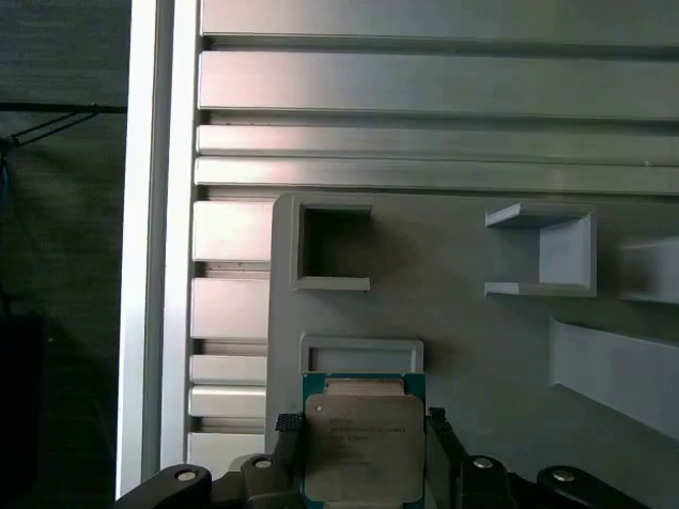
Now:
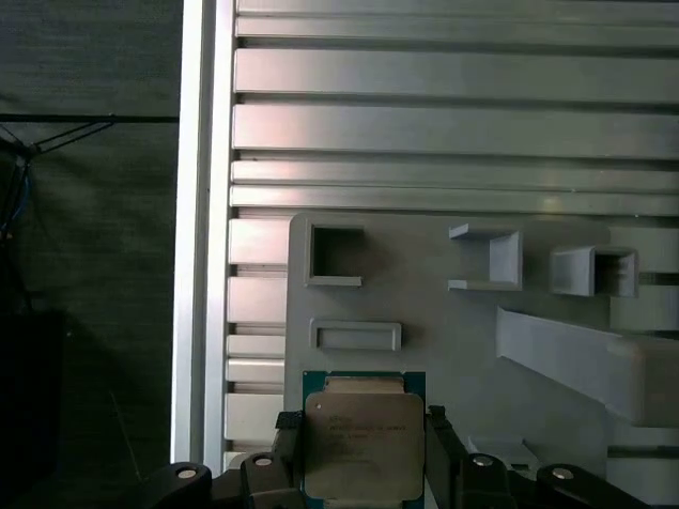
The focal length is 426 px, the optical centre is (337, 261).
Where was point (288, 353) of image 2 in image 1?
[270, 379]
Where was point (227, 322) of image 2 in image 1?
[190, 338]
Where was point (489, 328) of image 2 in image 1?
[538, 346]
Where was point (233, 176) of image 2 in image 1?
[199, 146]
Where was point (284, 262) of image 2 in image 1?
[267, 259]
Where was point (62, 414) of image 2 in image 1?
[43, 425]
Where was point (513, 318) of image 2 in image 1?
[573, 333]
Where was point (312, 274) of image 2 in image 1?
[303, 274]
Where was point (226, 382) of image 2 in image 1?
[189, 417]
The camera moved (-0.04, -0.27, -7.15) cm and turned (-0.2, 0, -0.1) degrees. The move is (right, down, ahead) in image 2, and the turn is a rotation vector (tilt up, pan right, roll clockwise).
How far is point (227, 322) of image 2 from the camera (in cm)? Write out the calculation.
In image 1: (190, 338)
Lens distortion: small
With the camera's turn undone = (190, 338) rotated by (0.2, 0, 0.1) degrees = (190, 336)
Parallax in x = 190 − 227 = -37 px
Pixels from centre = 190 − 337 = -147 px
Depth = (focal length × move right − pixels from centre × move ahead) / parallax = (426 × (-0.04) − (-147) × (-7.15)) / (-37) = (-17.04 − 1051.05) / (-37) = -1068.09 / (-37) = 28.9 cm
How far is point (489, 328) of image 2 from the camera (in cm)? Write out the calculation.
In image 1: (538, 346)
Lens distortion: small
With the camera's turn undone = (538, 346) rotated by (0.2, 0, 0.1) degrees = (538, 345)
Parallax in x = 538 − 489 = 49 px
Pixels from centre = 538 − 337 = 201 px
Depth = (focal length × move right − pixels from centre × move ahead) / parallax = (426 × (-0.04) − 201 × (-7.15)) / 49 = (-17.04 − (-1437.15)) / 49 = 1420.11 / 49 = 29.0 cm
